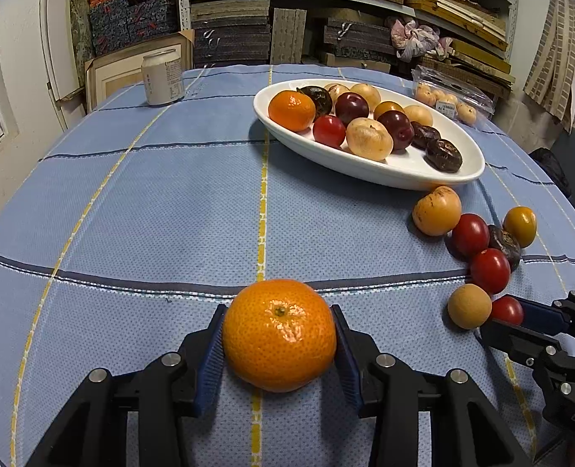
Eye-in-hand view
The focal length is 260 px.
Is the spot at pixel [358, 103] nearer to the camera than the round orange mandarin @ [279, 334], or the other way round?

The round orange mandarin @ [279, 334]

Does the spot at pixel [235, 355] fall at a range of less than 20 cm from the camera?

Yep

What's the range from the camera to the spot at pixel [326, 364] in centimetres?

Roughly 8.9 cm

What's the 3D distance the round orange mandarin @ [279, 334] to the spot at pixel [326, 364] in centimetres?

Roughly 2.4 cm

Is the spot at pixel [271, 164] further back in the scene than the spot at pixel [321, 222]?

Yep

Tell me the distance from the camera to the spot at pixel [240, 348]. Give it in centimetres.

Roughly 8.5 cm

